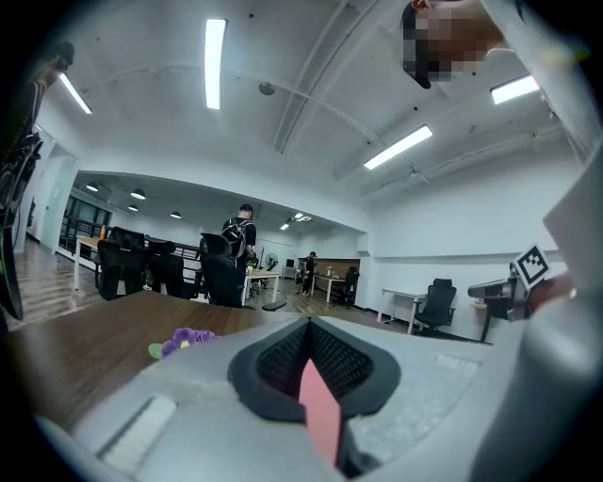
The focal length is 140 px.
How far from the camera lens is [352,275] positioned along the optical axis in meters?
3.588

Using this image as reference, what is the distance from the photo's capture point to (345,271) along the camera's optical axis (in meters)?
4.437

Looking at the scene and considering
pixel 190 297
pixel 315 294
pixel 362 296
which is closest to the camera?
pixel 190 297

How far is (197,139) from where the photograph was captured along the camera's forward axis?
208.3 centimetres

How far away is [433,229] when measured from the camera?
2.157 m

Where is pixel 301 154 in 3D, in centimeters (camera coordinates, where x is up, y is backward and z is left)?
(207.7, -294.2, 10.1)

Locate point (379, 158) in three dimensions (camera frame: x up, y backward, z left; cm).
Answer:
(136.7, -189.1, -116.7)

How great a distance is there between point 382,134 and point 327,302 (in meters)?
4.243

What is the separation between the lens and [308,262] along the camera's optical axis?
14.552ft

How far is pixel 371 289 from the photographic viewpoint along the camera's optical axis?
3457mm

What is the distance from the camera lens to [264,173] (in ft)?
8.767

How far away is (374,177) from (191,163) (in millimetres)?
3973

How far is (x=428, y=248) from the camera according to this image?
223.0 cm

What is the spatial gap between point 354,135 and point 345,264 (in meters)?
3.611

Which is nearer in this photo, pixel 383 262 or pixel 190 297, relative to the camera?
pixel 190 297

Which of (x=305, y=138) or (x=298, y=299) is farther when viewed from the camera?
(x=298, y=299)

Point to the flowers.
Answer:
[185,340]

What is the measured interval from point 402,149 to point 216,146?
3.349m
